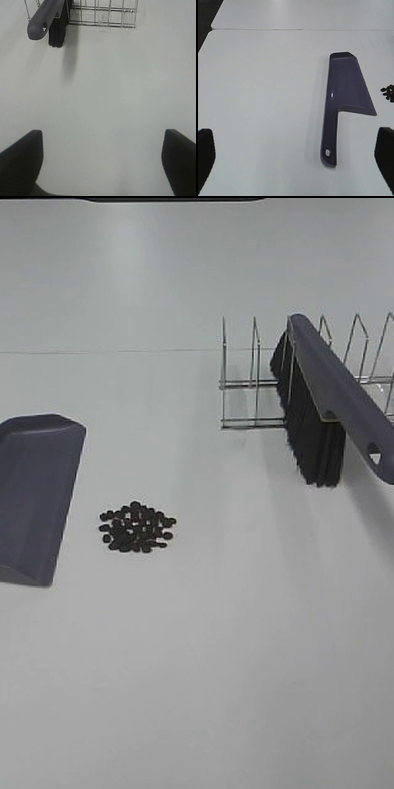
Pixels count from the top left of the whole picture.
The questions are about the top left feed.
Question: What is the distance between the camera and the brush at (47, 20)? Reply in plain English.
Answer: Its depth is about 361 mm.

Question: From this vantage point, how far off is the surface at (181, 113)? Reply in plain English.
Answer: Depth: 403 mm.

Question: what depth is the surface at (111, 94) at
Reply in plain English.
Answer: 429 mm or so.

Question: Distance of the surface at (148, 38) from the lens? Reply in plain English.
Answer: I'd estimate 539 mm.

